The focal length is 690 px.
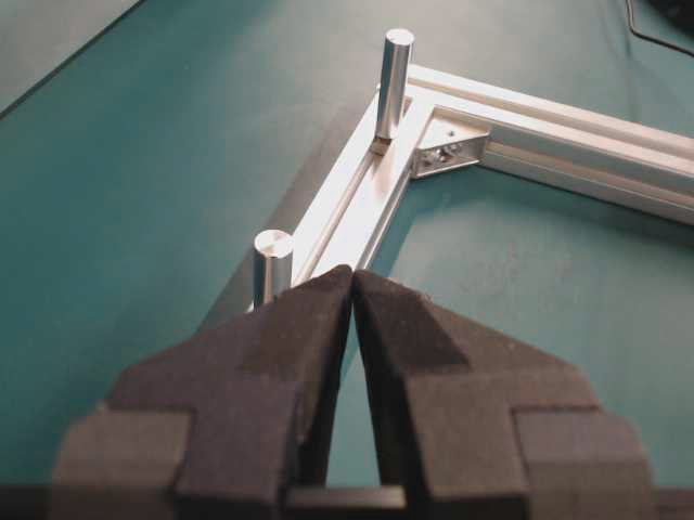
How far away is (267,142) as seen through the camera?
1.217 ft

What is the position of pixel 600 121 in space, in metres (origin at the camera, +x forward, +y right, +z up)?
(0.353, 0.136, 0.069)

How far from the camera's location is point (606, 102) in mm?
420

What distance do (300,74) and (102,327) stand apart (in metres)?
0.21

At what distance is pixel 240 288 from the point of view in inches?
11.79

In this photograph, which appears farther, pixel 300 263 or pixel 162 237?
pixel 162 237

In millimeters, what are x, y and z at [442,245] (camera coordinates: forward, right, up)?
(325, 51, 5)

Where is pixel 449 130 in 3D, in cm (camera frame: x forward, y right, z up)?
(35.0, 5.8, 6.4)

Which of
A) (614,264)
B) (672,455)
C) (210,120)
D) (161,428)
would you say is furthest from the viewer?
(210,120)

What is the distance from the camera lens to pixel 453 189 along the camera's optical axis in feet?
1.16

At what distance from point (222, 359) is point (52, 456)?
18.6 centimetres

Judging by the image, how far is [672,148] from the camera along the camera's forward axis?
0.34 meters

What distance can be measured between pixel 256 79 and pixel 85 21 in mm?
112

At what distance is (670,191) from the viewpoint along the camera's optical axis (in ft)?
1.11

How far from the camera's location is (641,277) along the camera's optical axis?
0.32m

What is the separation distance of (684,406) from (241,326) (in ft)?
0.77

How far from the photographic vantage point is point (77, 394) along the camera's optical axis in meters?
0.26

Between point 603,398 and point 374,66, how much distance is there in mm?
248

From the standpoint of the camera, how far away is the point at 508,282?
312 mm

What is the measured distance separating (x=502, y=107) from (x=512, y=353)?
0.30 metres

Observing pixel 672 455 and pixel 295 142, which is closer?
pixel 672 455

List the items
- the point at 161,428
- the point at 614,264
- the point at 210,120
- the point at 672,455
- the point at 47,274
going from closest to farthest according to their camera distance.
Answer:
the point at 161,428 → the point at 672,455 → the point at 47,274 → the point at 614,264 → the point at 210,120

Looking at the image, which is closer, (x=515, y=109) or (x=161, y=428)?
(x=161, y=428)
